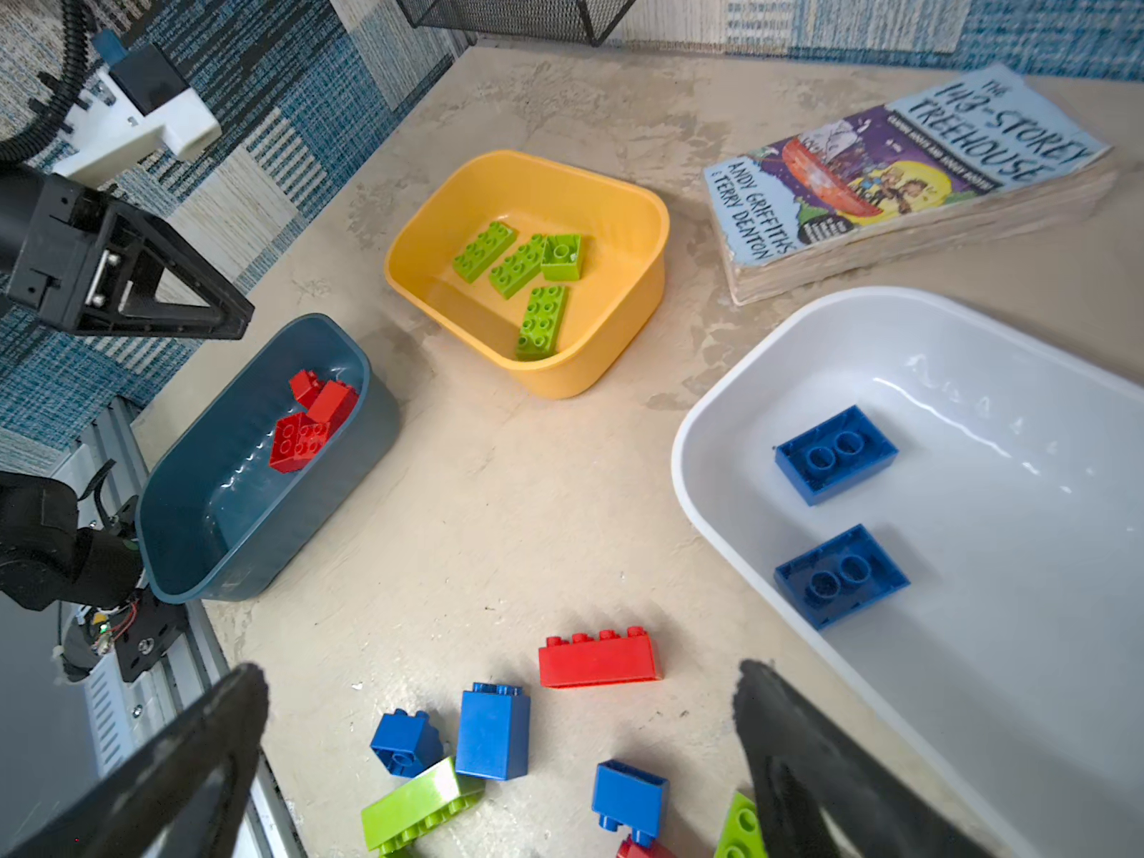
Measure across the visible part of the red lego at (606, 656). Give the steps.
Actual size ≈ 6.4 cm
Edges: (539, 662), (654, 652)
Apparent size = √((654 - 539)² + (662 - 652)²) = 115 px
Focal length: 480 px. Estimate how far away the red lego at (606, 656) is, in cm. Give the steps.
Depth = focal length × actual size / apparent size = 480 × 6.4 / 115 = 26.7 cm
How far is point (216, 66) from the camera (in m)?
0.61
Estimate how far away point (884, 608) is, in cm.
25.0
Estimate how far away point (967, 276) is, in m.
0.30
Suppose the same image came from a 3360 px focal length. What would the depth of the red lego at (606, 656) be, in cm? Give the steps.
Depth = focal length × actual size / apparent size = 3360 × 6.4 / 115 = 187.0 cm
